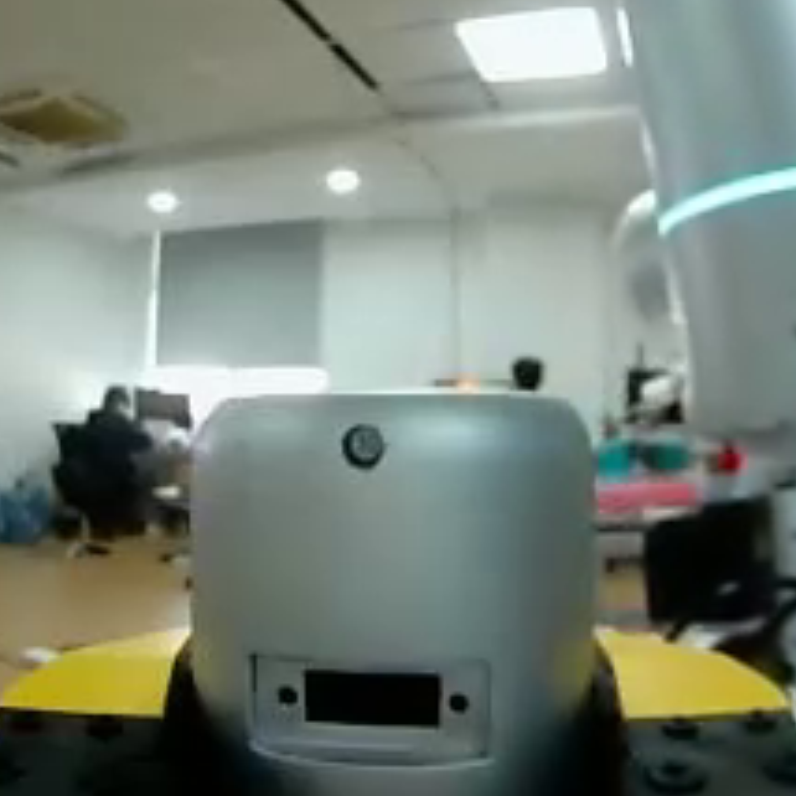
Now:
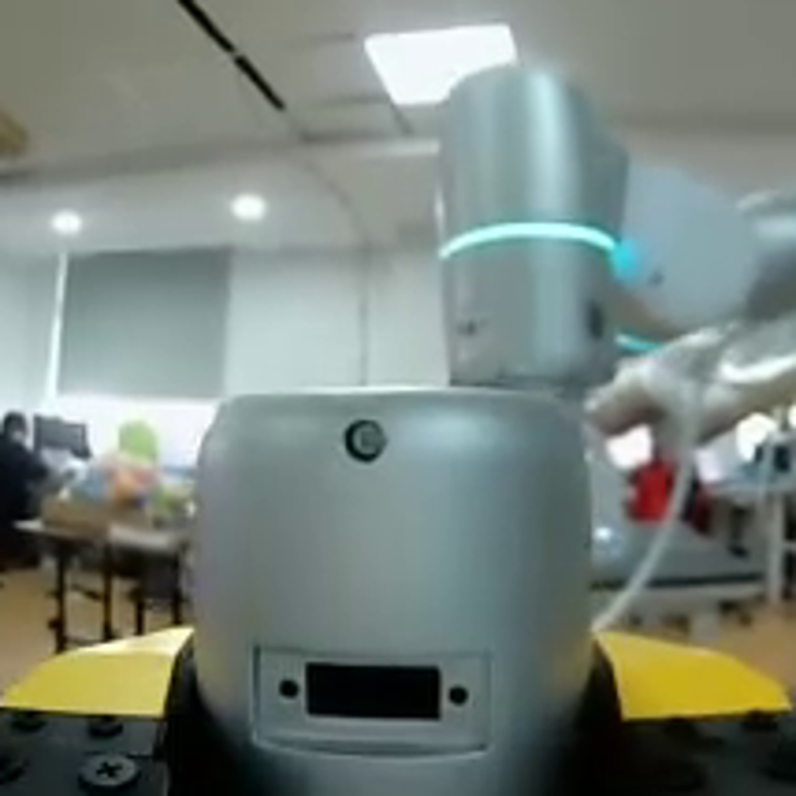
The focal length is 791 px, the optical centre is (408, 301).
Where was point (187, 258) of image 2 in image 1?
[282, 231]
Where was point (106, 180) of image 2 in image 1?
[201, 161]
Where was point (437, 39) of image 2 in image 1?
[525, 21]
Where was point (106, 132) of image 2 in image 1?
[203, 116]
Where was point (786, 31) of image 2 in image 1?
out of view
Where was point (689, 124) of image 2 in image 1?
hidden
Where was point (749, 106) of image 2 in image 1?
out of view
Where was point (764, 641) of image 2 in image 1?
out of view
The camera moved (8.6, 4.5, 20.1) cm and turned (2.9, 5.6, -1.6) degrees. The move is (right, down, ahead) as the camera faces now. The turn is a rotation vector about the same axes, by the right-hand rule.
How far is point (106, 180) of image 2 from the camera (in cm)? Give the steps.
Match in image 1: (201, 161)
Lens distortion: too large to triangulate
Depth ≈ 436.2 cm
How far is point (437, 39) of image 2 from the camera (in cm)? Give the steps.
Match in image 1: (525, 21)
Lens distortion: too large to triangulate
Depth ≈ 309.7 cm
